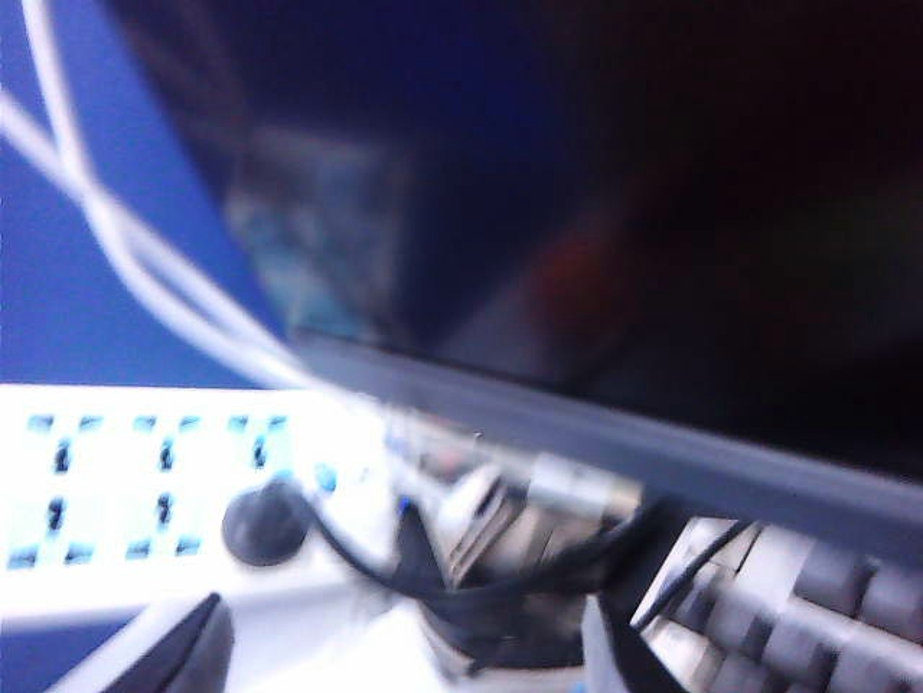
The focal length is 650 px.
How close are the fingertips to the black plug at pixel (263,523), distance-wise? I need it in centimeters. No need to be exact. 23 centimetres
From the wrist camera view, how far is the white power strip at pixel (159,475) from the fingertips? I need it in centimeters. No need to be exact. 26 centimetres
